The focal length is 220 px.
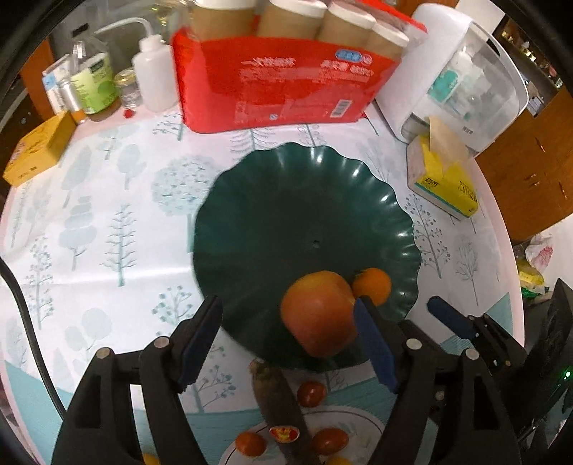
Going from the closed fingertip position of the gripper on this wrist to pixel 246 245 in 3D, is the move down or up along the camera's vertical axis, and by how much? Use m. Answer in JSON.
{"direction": "up", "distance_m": 0.032}

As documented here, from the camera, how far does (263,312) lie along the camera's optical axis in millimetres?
188

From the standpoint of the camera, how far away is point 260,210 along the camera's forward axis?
0.732ft

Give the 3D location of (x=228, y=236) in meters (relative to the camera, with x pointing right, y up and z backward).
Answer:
(-0.053, 0.006, -0.202)

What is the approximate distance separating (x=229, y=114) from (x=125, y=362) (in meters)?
0.26

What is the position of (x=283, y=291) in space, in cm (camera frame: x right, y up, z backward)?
(-0.2, -4.5, -20.0)

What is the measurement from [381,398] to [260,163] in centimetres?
29.6

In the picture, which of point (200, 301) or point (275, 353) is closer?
point (275, 353)

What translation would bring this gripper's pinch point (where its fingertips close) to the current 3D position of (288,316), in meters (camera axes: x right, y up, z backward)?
(0.003, -0.022, -0.033)

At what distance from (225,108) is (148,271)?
198 millimetres

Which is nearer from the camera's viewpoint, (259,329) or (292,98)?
(259,329)

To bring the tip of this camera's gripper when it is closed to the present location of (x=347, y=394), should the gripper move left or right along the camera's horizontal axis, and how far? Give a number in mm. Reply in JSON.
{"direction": "right", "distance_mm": 64}

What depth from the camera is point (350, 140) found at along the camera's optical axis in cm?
30.0

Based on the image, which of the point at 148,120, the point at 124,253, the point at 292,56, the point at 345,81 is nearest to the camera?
the point at 292,56

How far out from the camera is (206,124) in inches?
9.30

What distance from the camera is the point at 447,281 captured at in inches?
9.83

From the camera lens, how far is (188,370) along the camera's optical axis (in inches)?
2.63

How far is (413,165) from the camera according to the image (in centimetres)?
28.7

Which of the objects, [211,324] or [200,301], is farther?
[200,301]

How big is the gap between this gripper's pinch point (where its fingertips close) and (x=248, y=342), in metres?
0.06

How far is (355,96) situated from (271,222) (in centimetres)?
21.5

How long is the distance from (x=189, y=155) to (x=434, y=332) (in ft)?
1.27

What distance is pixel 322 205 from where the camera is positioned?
0.24 meters

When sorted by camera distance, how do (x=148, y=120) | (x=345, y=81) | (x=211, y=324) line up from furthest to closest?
1. (x=148, y=120)
2. (x=345, y=81)
3. (x=211, y=324)

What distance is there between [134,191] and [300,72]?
0.759ft

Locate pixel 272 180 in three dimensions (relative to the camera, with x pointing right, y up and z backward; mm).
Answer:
(-14, 67, -233)

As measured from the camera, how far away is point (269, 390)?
0.14 meters
